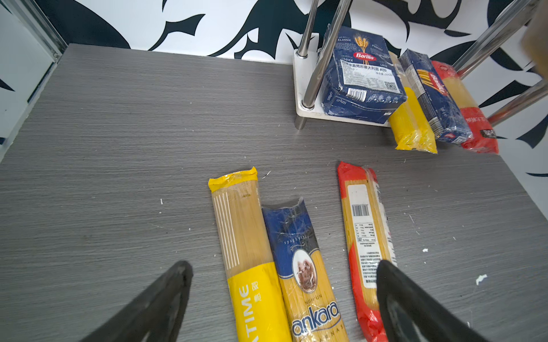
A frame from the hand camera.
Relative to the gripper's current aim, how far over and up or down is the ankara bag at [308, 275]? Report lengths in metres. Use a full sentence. In the plane perpendicular to the gripper's axis, the tool must move to align with the ankara bag at [308, 275] by 0.044 metres to the right and 0.184 metres down.
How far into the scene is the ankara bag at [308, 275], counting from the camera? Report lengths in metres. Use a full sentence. From the lens, the ankara bag at [308, 275] is about 0.290 metres away.
